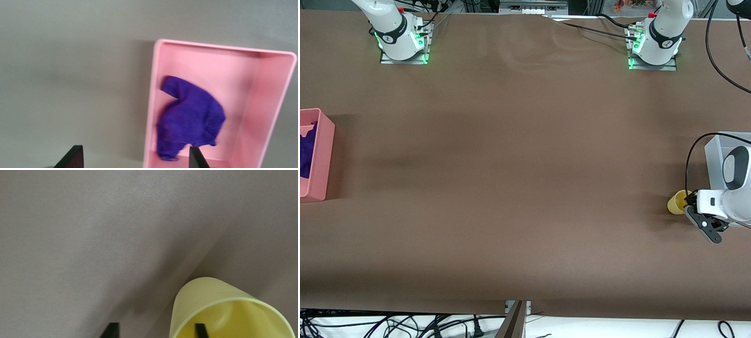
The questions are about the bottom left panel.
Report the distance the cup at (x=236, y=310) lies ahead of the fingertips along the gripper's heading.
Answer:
~38 mm.
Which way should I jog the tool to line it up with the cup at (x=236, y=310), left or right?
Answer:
Right.
